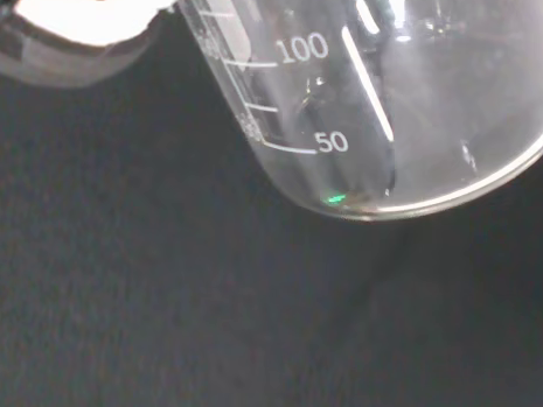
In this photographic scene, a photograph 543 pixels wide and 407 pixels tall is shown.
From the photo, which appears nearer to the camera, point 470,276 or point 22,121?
point 22,121

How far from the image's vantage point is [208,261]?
0.33m

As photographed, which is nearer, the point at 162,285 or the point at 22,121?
the point at 22,121

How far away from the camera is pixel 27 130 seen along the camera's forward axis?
0.29 metres

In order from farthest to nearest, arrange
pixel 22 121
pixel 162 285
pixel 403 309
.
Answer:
pixel 403 309
pixel 162 285
pixel 22 121

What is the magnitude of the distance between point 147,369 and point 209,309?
3.9cm

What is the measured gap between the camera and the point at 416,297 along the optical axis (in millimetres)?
377

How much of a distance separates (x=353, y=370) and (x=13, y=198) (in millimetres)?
191

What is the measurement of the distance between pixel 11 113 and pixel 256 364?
16.5 cm

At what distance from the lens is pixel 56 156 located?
0.30 m

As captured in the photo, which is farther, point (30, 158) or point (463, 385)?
point (463, 385)

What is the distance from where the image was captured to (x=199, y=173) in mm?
319

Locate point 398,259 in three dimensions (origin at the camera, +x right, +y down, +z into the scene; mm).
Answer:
(66, 29, 367)

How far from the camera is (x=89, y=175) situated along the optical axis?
0.994ft

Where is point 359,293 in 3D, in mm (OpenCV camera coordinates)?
(45, 46, 364)

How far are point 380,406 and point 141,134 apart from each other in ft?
0.65

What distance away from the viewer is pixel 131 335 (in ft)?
1.08

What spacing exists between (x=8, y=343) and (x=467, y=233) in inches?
9.05

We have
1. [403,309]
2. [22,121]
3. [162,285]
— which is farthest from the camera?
[403,309]

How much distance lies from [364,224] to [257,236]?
56 millimetres

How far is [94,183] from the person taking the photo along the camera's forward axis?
30.5 cm

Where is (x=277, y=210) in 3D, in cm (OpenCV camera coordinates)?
(0.3, 0.3, 33.6)

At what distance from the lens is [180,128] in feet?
1.02
